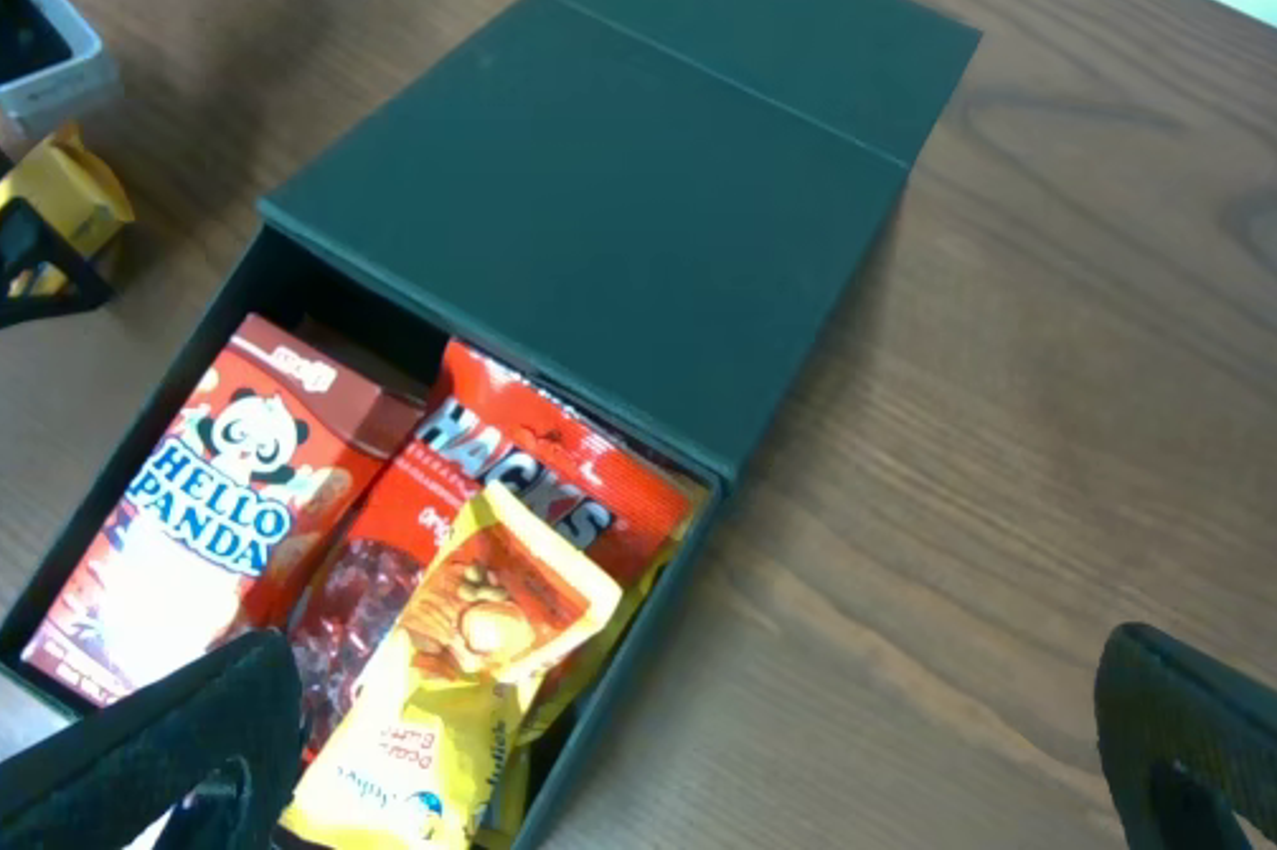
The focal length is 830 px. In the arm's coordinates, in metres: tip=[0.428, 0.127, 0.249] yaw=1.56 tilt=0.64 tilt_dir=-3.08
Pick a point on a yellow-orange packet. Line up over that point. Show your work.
Yellow-orange packet: pixel (516, 597)
Spot straight below the gripper: (716, 597)
Gap right in the picture ≈ -0.063 m
Gap up in the picture ≈ 0.003 m
Picture right, in the arm's axes = (cos(yaw), sin(yaw)) = (cos(1.56), sin(1.56)) = (0.011, 1.000)
Picture up, in the arm's axes = (-sin(yaw), cos(yaw)) = (-1.000, 0.011)
Move = gap right * picture right + gap up * picture up = -0.063 * (0.011, 1.000) + 0.003 * (-1.000, 0.011) = (-0.004, -0.063) m
Target = tip + move = (0.428, 0.127) + (-0.004, -0.063) = (0.424, 0.064) m
Length of the move = sqrt((-0.004)^2 + (-0.063)^2) = 0.063 m
Lined up already (within 0.02 m)? 0.063 >= 0.02, so no
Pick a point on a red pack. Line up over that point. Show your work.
Red pack: pixel (283, 435)
Spot straight below the gripper: (716, 597)
Gap right in the picture ≈ -0.150 m
Gap up in the picture ≈ 0.056 m
Picture right, in the arm's axes = (cos(yaw), sin(yaw)) = (cos(1.56), sin(1.56)) = (0.011, 1.000)
Picture up, in the arm's axes = (-sin(yaw), cos(yaw)) = (-1.000, 0.011)
Move = gap right * picture right + gap up * picture up = -0.150 * (0.011, 1.000) + 0.056 * (-1.000, 0.011) = (-0.058, -0.149) m
Target = tip + move = (0.428, 0.127) + (-0.058, -0.149) = (0.370, -0.022) m
Length of the move = sqrt((-0.058)^2 + (-0.149)^2) = 0.160 m
Lined up already (within 0.02 m)? 0.160 >= 0.02, so no
